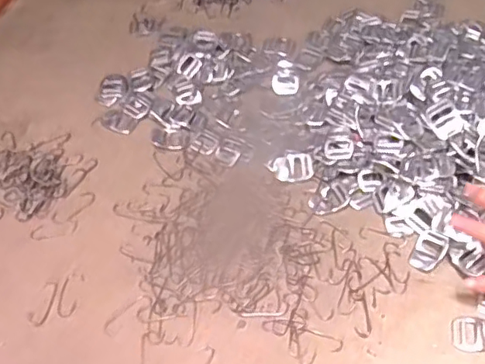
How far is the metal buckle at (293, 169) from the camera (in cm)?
57.4
